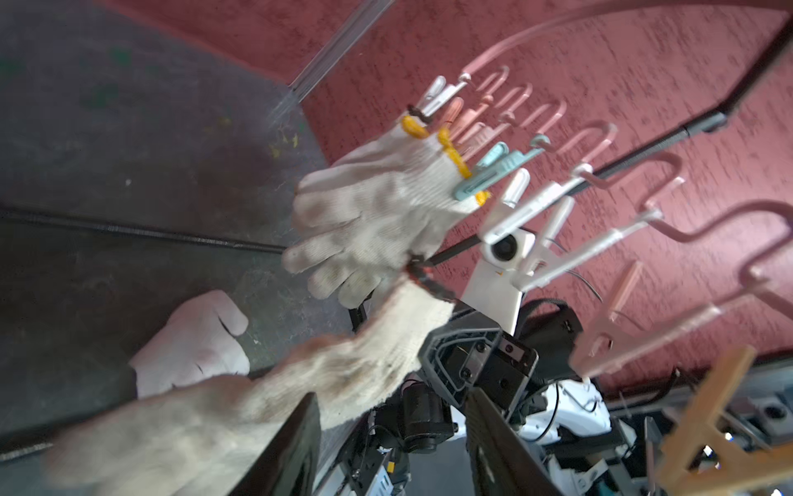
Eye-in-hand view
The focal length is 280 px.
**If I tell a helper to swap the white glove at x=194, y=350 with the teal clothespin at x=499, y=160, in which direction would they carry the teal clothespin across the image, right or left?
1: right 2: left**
2

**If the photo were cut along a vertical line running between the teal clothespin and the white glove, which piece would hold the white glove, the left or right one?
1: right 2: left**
2

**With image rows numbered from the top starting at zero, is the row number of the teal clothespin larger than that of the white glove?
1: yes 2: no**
2

